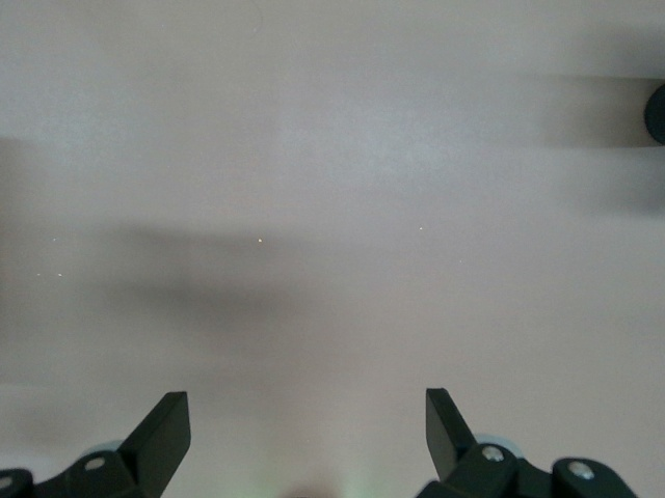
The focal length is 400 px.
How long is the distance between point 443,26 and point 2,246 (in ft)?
2.404

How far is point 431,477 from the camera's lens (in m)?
0.694

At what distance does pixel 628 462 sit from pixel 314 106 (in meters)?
0.797

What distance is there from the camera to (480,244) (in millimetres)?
619

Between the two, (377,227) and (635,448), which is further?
(635,448)

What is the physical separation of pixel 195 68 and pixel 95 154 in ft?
0.641

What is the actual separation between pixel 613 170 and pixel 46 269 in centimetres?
88.1

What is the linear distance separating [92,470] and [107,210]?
1.927 ft

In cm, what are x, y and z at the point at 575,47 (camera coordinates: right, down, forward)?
(34.3, -29.1, 56.9)

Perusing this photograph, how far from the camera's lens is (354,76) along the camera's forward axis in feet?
1.880

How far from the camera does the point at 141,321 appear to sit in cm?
63.5

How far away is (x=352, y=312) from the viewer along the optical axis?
63.7 centimetres

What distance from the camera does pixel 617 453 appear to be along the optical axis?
27.13 inches

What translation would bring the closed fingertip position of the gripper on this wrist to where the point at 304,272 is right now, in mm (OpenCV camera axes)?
(-36, -26, 460)

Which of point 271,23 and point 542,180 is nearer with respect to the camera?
point 271,23

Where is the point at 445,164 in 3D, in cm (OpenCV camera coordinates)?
(16.4, -12.8, 59.7)

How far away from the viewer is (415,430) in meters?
0.676

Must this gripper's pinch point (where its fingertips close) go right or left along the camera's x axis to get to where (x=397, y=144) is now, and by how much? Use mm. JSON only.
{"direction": "right", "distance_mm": 103}

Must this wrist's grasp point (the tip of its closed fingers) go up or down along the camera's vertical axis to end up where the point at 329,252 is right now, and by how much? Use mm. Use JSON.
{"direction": "up", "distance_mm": 57}

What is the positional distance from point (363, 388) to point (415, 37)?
542mm

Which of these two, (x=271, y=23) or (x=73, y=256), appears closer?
(x=271, y=23)

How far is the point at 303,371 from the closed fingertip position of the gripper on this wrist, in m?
0.511

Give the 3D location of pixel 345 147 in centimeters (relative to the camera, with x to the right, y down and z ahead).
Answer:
(1.5, -15.1, 59.1)

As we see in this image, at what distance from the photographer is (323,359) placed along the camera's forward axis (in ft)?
2.135

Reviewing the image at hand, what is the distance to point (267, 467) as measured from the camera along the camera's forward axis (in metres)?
0.686
